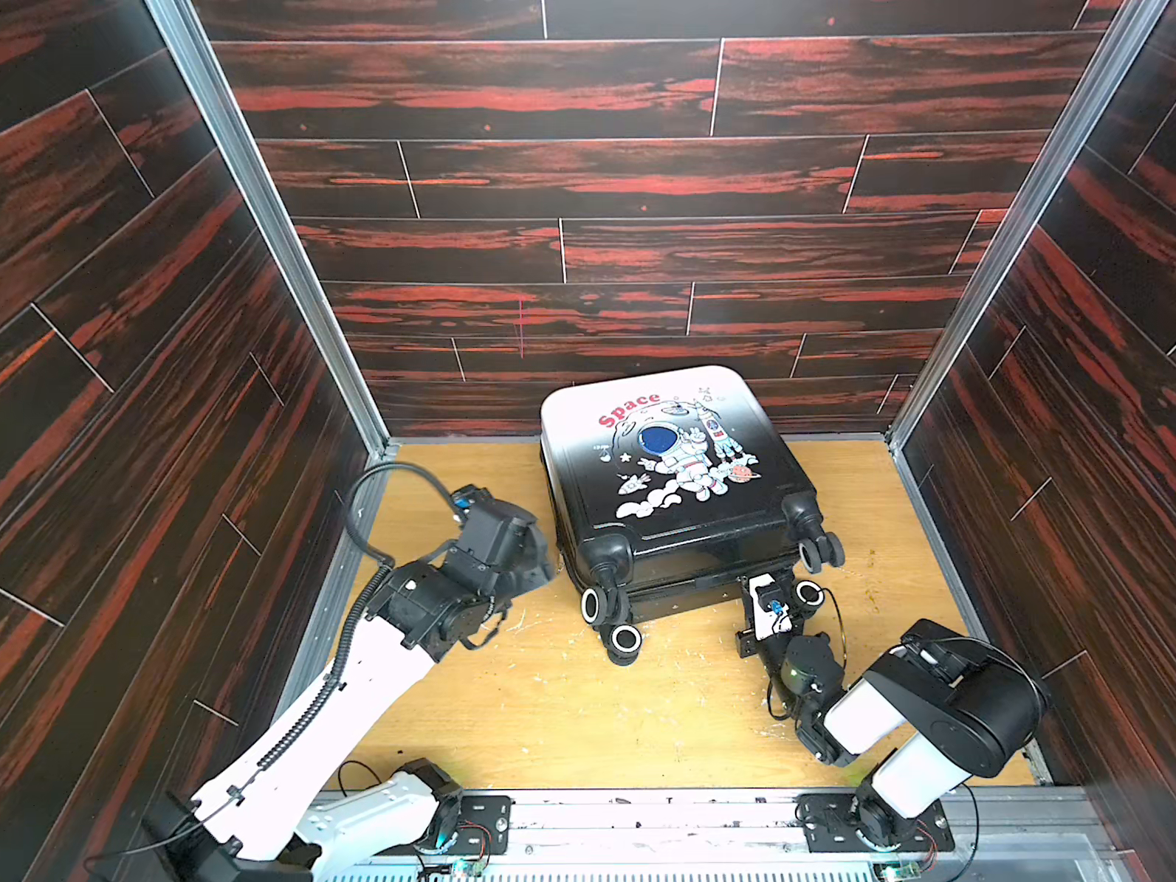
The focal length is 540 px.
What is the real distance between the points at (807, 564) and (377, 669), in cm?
62.0
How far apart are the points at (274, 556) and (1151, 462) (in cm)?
125.1
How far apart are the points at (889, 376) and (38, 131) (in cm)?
130.5
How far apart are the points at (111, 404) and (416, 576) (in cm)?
42.7
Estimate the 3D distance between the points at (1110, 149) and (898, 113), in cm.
29.1
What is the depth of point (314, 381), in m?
1.02
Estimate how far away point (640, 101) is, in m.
0.74
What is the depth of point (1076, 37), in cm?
70.3
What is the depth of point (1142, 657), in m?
0.68
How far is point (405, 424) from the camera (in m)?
1.24
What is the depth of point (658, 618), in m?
0.95
